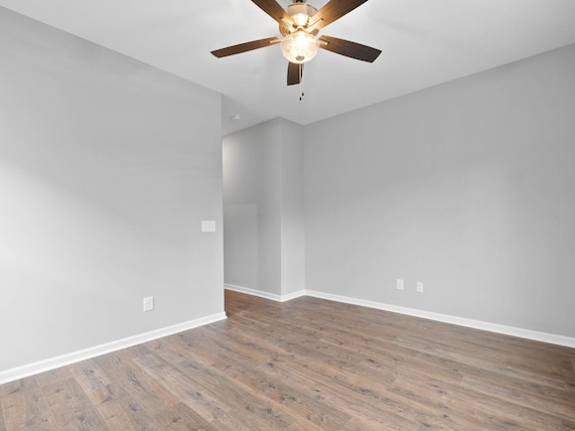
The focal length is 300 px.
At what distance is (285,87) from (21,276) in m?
2.84

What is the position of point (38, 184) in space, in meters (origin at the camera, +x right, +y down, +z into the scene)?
(-1.85, -0.23, 2.35)

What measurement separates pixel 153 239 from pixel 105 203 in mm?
521

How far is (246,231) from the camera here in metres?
4.75

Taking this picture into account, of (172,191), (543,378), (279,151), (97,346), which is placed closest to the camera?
(543,378)

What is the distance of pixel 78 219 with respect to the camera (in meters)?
2.52

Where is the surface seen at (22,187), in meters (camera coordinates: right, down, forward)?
(-1.91, -0.20, 2.28)

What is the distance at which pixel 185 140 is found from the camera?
323 centimetres

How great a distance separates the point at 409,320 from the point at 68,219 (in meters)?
3.36

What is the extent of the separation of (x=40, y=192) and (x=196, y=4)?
1781mm

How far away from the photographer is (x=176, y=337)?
117 inches

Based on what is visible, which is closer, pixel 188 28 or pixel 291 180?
pixel 188 28

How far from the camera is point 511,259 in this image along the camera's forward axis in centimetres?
279

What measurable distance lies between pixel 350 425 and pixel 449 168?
2.66 metres

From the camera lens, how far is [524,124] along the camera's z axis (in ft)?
8.94

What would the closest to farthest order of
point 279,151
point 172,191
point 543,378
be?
point 543,378, point 172,191, point 279,151

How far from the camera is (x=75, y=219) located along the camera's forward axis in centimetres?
251

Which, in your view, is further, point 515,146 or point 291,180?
point 291,180

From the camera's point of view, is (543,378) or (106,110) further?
(106,110)

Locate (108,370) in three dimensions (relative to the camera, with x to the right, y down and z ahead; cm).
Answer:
(-134, 116, 234)

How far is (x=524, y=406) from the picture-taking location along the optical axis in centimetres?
175

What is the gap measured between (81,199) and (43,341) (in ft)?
3.60

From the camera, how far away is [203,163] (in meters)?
3.36
